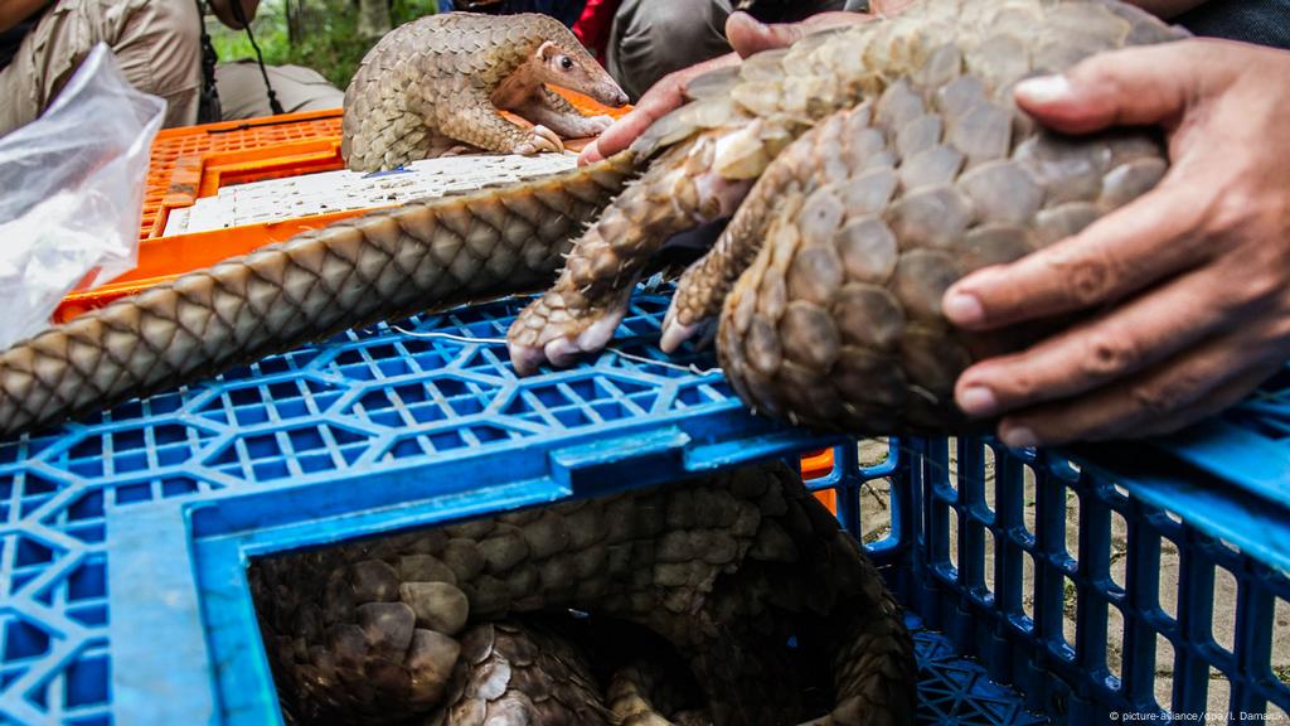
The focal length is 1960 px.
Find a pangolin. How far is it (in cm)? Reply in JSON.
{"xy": [606, 566], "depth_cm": 82.1}
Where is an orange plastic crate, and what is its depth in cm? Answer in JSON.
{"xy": [228, 167], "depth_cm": 127.3}
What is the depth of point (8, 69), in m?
1.687
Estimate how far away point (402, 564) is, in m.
0.788
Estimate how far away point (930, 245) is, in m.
0.654
